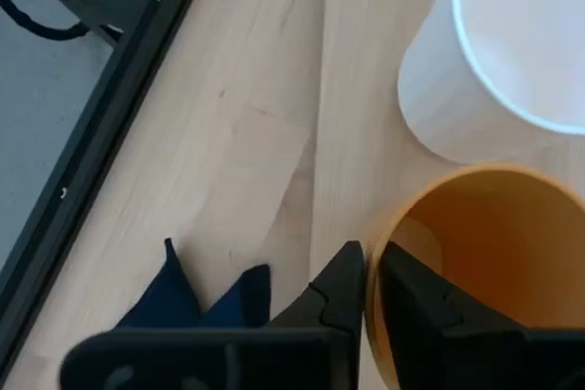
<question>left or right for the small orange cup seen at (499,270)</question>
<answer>Right, judging by the image.</answer>
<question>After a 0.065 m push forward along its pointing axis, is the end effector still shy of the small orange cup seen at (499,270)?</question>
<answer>no</answer>
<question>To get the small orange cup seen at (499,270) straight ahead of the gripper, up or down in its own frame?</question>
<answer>It's down.</answer>
